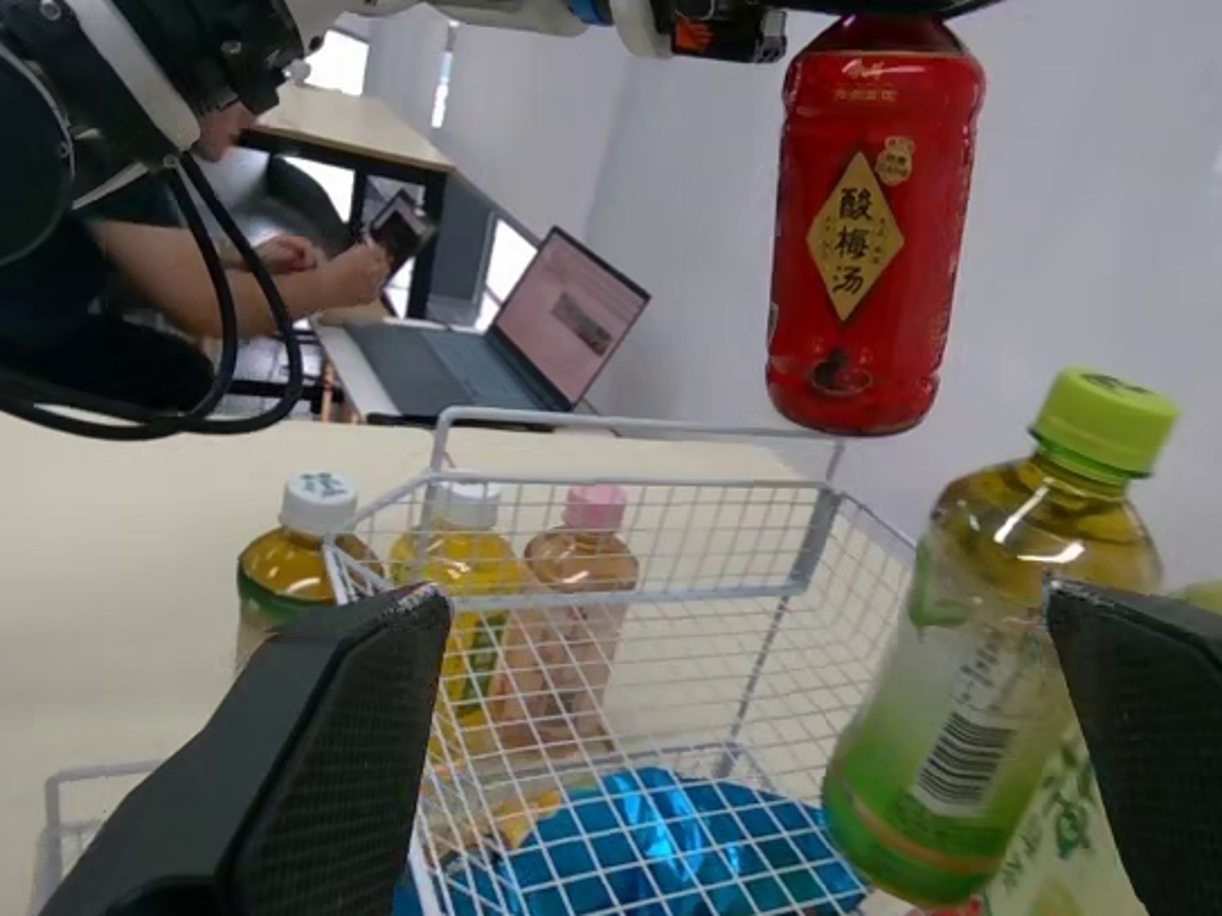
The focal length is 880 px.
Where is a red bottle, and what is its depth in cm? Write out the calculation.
Position in the image: (874, 221)
Edge pixels: (779, 219), (961, 231)
Size in the image = √((961 - 779)² + (231 - 219)²) = 182 px
Physical size ≈ 4.5 cm
Distance = focal length · physical size / size in the image = 880 · 4.5 / 182 = 21.8 cm
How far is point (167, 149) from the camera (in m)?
0.262
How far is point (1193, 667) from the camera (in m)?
0.075
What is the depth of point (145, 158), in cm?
25.9
